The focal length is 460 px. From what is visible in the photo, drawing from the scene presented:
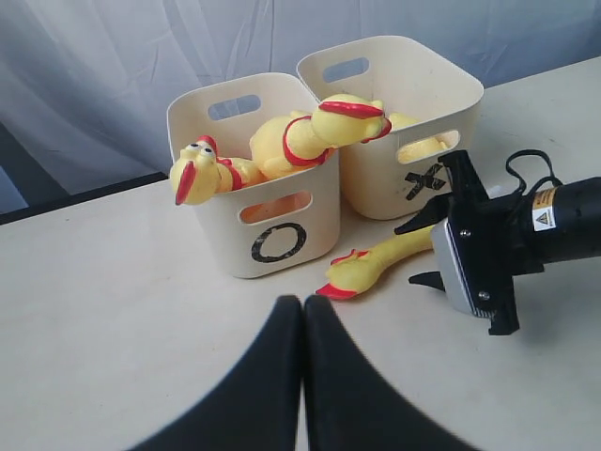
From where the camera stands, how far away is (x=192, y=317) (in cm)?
52.0

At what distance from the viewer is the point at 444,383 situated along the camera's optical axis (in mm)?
427

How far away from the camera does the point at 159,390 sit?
1.505 feet

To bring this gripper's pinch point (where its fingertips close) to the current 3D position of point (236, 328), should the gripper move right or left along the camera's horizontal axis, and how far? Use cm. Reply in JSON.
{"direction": "left", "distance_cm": 7.0}

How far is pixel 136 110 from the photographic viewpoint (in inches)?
32.58

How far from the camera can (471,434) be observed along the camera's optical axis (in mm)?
392

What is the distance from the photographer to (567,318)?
461 mm

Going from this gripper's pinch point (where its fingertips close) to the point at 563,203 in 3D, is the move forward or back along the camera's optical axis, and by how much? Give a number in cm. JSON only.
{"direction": "forward", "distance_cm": 19.2}

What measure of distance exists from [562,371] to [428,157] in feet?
0.82

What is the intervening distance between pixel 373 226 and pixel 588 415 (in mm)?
290

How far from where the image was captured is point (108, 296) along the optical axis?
0.56 meters

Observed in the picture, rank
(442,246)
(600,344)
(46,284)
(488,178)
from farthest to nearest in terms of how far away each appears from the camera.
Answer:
(488,178)
(46,284)
(600,344)
(442,246)

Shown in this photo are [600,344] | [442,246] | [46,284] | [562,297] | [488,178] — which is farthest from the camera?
[488,178]

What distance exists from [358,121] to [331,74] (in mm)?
432

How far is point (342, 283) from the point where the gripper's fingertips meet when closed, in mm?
382

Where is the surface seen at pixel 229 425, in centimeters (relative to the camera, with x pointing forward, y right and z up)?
(6.4, -1.0, -3.0)

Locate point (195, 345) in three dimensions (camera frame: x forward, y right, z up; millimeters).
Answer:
(492, -110, -149)

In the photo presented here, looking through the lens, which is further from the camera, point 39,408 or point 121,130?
point 121,130

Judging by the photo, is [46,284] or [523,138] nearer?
[46,284]

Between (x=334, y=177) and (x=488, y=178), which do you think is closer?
(x=334, y=177)

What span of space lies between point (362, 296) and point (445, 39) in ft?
1.89

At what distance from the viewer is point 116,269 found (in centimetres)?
59.3

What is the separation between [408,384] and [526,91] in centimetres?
57.9

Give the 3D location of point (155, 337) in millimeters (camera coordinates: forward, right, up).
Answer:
(507, -157, -145)

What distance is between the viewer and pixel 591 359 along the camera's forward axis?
427 mm

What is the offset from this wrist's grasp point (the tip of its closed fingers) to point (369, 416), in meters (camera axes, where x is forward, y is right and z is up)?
(-0.053, 0.008, 0.001)

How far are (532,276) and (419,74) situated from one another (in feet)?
1.04
